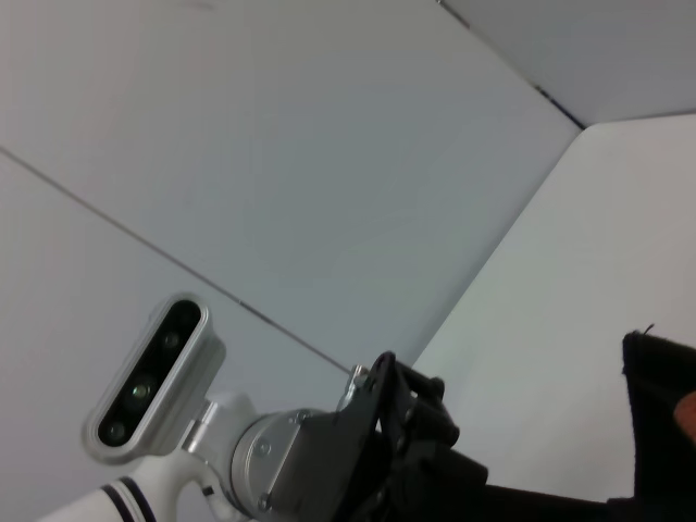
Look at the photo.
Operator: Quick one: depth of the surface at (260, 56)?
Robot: 70.6 cm
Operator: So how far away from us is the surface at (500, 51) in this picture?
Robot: 77.0 cm
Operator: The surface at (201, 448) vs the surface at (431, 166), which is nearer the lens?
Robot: The surface at (201, 448)
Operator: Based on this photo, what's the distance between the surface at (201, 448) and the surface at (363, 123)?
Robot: 49.1 cm
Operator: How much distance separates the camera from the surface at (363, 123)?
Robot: 74.4 cm
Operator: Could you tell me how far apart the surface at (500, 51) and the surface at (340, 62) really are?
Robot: 19.1 cm
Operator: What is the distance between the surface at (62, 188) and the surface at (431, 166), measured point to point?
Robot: 40.0 cm
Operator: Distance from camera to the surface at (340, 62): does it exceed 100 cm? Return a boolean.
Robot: False
